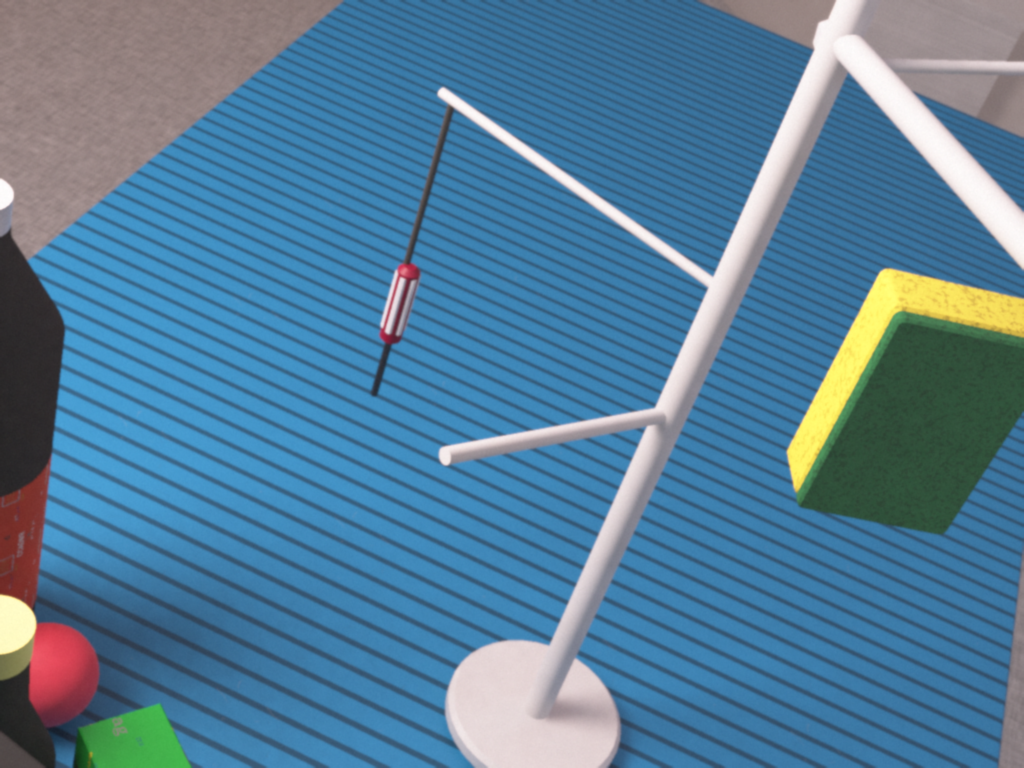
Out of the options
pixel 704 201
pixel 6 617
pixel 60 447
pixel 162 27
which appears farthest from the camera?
pixel 162 27

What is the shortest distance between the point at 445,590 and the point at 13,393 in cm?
36.9

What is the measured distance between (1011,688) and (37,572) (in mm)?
1933

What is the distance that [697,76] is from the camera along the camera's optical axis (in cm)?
167.1

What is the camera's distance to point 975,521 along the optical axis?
1.214m

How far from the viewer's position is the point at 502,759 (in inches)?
35.40

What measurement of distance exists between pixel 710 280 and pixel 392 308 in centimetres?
20.7

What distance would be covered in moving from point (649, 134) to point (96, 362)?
67.8 cm

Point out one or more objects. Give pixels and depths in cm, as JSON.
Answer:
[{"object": "sponge", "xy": [913, 404], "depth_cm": 53.0}, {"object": "screwdriver", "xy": [396, 314], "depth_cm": 86.0}]

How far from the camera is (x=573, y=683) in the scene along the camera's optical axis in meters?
0.958

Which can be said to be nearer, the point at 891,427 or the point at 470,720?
the point at 891,427

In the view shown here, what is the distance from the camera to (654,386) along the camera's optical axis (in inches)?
48.52

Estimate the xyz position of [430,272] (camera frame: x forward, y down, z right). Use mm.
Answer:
(1267, -92, -68)

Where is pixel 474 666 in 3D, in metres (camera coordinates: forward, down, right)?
(0.946, 0.175, -0.023)

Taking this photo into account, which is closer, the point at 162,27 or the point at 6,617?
the point at 6,617

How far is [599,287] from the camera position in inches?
51.83

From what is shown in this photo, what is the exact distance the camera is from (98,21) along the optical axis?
10.435 feet

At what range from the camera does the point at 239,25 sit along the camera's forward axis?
332.5 cm
